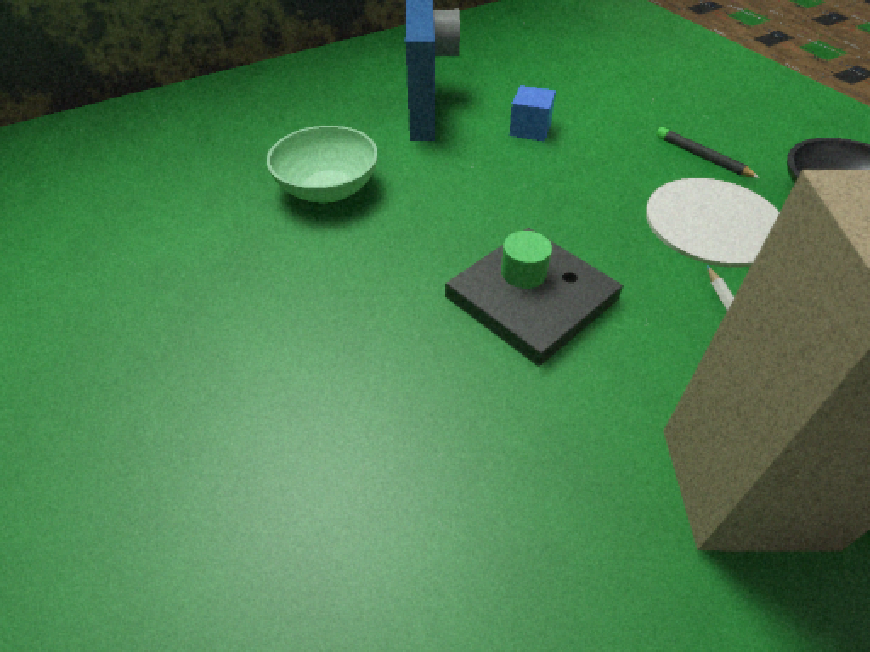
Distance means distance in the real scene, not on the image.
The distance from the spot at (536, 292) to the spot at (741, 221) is 191 mm.
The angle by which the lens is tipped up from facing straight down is 41 degrees.
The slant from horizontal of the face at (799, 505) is 90 degrees.
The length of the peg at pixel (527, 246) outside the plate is 24 mm.
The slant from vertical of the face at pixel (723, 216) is 90 degrees.
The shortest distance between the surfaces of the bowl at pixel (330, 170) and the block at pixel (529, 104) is 133 mm.
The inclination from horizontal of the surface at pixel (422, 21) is 0 degrees.
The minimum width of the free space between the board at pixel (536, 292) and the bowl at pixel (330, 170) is 116 mm.
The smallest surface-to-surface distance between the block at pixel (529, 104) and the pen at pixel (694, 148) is 96 mm.
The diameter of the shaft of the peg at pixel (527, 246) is 31 mm.
